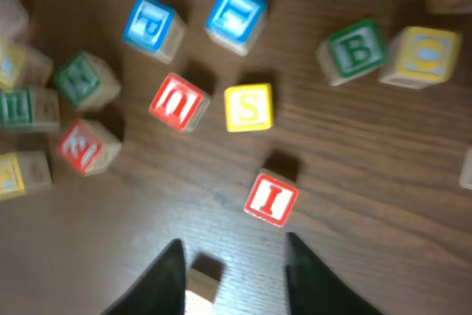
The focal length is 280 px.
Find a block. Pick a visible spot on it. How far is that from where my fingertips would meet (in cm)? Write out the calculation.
Where the fingertips would meet: at (226, 260), depth ≈ 9.5 cm
Block: at (350, 53), depth ≈ 18.0 cm
Ahead = object depth - fingertip depth = 18.0 - 9.5 = 8.5 cm
Right of the fingertips ≈ 7.9 cm
Down from the fingertips ≈ -10.0 cm
Straight-line distance = √(ahead² + right² + down²) = √(8.5² + 7.9² + (-10.0)²) = 15.3 cm
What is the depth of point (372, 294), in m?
0.22
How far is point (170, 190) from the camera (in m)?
0.24
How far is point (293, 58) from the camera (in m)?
0.21
